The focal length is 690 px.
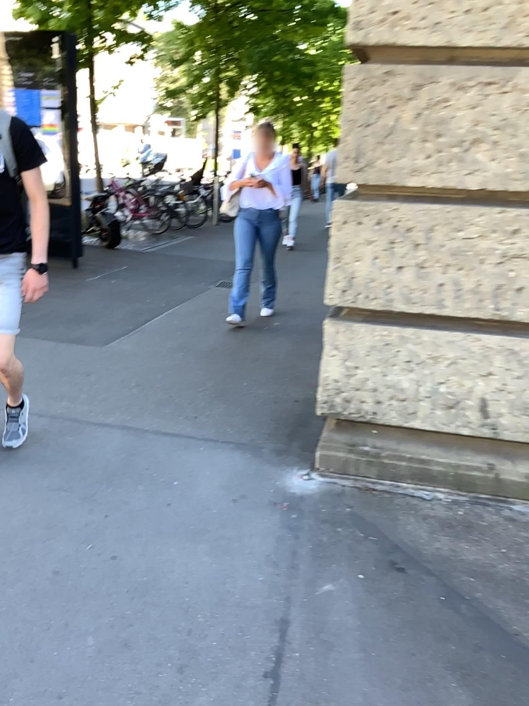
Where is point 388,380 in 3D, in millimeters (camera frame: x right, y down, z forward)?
(538, 120, 3010)

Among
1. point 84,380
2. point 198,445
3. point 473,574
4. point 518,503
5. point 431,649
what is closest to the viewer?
point 431,649

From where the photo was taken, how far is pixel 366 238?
9.40ft

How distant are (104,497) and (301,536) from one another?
83 centimetres

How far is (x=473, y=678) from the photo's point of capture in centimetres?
198

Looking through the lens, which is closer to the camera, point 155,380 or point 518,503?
point 518,503

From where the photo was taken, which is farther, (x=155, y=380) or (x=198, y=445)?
(x=155, y=380)

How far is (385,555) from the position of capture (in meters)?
2.58

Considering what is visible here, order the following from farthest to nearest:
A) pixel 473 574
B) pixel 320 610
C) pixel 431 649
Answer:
pixel 473 574 > pixel 320 610 > pixel 431 649

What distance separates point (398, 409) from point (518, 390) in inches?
19.5

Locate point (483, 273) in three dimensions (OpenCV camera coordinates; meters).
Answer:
(0.88, -0.32, 2.81)

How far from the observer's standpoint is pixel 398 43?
2659mm

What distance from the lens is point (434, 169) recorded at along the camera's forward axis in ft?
9.00

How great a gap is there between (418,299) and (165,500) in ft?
4.39

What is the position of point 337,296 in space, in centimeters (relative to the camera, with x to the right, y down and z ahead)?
(31, -24, 297)

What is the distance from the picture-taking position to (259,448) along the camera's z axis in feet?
11.3

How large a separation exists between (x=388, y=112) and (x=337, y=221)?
0.46 meters

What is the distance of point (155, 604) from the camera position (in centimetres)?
221

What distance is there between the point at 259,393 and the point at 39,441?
1389mm

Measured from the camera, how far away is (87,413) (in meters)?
3.71

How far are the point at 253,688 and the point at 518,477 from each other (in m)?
1.64

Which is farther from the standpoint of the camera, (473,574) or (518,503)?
(518,503)

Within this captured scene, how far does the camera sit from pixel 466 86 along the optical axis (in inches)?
104
